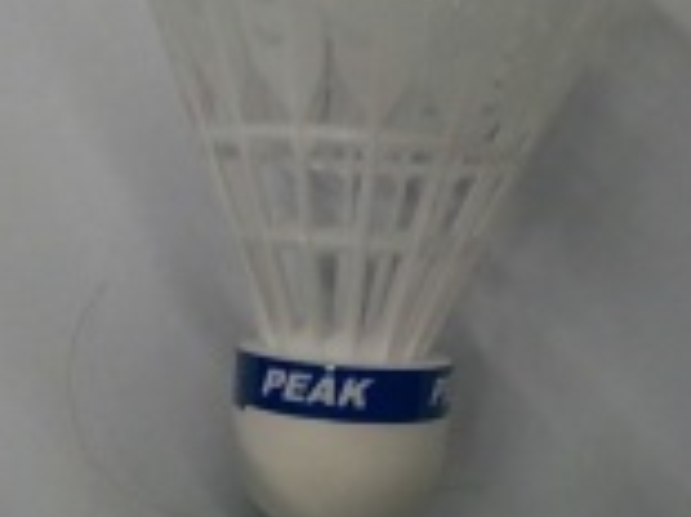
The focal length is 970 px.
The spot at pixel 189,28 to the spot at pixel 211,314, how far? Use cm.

4.3cm

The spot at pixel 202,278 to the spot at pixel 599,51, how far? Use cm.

6.3cm

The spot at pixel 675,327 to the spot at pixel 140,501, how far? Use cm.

7.3cm

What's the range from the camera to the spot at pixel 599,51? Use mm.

137mm

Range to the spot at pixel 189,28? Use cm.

10.3cm

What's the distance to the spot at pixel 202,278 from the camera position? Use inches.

5.3in

